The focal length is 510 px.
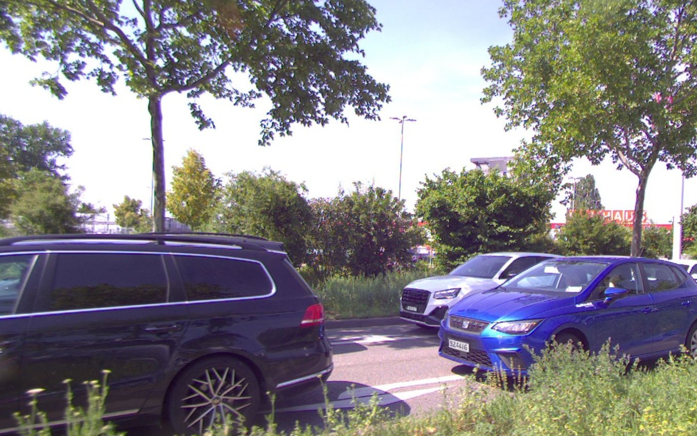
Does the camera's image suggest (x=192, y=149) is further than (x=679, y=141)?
Yes

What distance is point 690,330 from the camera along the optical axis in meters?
6.29

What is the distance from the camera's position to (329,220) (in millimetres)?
20000

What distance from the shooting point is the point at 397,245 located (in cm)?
2084

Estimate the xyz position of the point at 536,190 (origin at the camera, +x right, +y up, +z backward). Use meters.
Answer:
(8.23, 1.15, -21.56)

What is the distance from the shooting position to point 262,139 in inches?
482

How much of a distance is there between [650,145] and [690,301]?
470 inches

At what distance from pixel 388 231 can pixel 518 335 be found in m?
15.9

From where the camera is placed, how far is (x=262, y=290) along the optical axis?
4.20 m

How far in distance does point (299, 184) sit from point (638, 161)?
38.7 ft

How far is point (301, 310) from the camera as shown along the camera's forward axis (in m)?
4.14

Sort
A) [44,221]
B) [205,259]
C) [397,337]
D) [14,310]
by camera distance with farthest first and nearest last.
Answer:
[44,221]
[397,337]
[205,259]
[14,310]

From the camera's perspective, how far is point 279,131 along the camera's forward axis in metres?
12.2

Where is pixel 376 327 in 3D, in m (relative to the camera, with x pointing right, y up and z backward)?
(0.56, -2.04, -9.80)

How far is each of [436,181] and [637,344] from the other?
18229 mm

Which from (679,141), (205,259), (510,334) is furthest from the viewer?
(679,141)

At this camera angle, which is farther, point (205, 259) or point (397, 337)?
point (397, 337)

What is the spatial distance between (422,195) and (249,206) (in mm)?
10270

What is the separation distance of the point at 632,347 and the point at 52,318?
19.2 ft

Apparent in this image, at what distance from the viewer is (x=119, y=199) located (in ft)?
154

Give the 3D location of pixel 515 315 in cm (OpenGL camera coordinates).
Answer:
(178, -100, -520)

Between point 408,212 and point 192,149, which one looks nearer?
point 408,212

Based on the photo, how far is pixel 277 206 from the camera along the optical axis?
1784 centimetres
